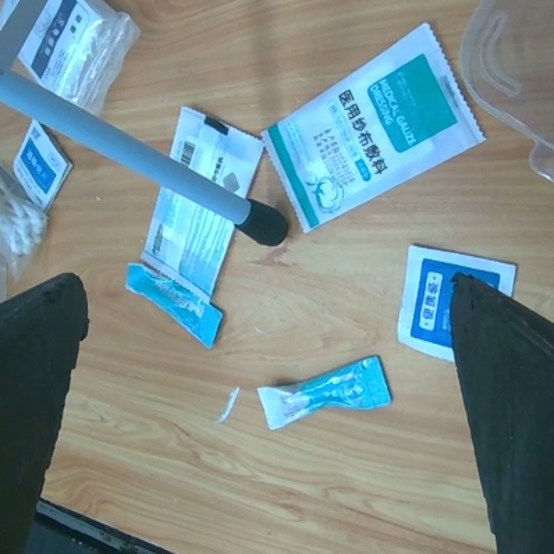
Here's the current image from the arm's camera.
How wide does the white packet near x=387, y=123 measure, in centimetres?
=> 5.7 centimetres
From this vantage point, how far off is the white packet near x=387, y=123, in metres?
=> 0.283 metres
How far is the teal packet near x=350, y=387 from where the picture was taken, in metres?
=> 0.306 metres
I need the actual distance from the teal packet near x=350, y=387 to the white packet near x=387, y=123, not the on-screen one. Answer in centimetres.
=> 13.5 centimetres
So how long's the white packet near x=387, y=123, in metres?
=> 0.102 metres
